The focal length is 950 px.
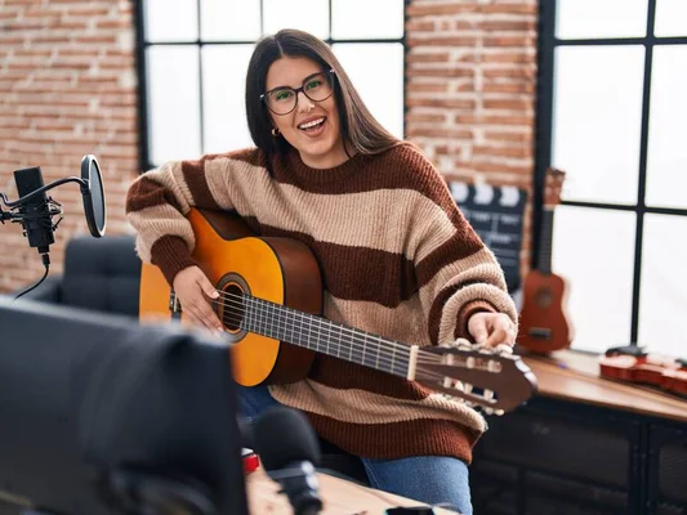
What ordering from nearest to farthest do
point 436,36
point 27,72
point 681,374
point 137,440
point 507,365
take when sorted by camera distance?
point 137,440 → point 507,365 → point 681,374 → point 436,36 → point 27,72

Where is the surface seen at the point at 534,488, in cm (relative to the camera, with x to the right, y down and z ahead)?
(57, 69, 285)

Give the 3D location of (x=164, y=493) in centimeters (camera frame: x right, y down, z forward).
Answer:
(-15, 20, 82)

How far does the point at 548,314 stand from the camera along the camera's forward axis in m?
2.89

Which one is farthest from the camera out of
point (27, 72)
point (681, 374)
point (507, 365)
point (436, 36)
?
point (27, 72)

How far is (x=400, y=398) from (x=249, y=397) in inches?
14.4

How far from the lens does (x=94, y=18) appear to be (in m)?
4.03

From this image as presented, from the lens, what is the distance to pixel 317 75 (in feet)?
6.62

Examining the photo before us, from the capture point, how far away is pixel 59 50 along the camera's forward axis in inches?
164

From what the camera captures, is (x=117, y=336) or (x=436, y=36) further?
(x=436, y=36)

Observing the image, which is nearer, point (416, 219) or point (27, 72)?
point (416, 219)

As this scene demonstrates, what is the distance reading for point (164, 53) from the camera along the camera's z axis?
404 cm

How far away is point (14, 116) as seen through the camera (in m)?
4.33

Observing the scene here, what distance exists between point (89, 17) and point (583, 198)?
2.24 meters

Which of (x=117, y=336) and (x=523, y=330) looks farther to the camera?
(x=523, y=330)

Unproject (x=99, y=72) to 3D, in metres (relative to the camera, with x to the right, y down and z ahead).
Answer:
(-1.04, -0.79, 4.07)

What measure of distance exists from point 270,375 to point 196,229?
0.47 meters

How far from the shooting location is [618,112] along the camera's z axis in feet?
9.78

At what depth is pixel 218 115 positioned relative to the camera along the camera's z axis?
3.95 m

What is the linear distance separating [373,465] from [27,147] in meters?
2.96

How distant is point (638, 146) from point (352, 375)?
145 centimetres

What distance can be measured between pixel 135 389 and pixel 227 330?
135 cm

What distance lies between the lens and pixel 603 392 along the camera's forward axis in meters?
2.64
